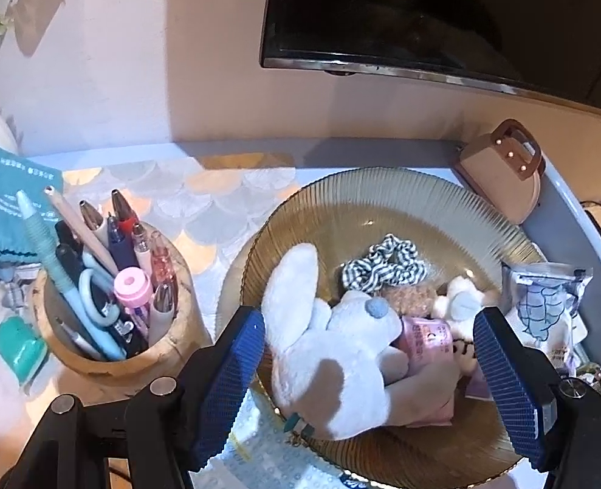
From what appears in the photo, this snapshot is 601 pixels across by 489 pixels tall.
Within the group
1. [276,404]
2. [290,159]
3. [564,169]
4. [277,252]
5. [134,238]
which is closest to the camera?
[134,238]

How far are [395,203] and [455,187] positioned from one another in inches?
2.36

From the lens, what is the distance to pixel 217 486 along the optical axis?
0.207 metres

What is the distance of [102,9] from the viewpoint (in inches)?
10.19

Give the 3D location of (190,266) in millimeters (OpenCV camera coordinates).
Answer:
(-96, 20, 315)

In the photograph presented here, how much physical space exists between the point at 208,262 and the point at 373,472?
21.3 centimetres

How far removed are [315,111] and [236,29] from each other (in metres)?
0.138

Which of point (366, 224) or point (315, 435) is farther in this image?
point (366, 224)

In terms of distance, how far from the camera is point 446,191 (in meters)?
0.327

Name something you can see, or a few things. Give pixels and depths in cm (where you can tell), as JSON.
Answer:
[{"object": "ribbed glass plate", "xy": [370, 197]}, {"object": "round wooden cup", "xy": [118, 326], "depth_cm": 18.6}, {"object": "fluffy white bunny", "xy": [333, 344], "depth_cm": 21.8}]

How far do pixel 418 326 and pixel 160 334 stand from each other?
0.610ft

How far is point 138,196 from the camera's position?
35.2 centimetres

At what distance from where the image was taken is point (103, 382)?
0.503 ft

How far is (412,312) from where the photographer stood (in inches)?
11.16

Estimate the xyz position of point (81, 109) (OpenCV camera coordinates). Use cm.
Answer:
(-25.0, -13.9, 34.3)

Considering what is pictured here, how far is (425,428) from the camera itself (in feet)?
0.832

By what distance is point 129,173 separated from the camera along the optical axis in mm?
369
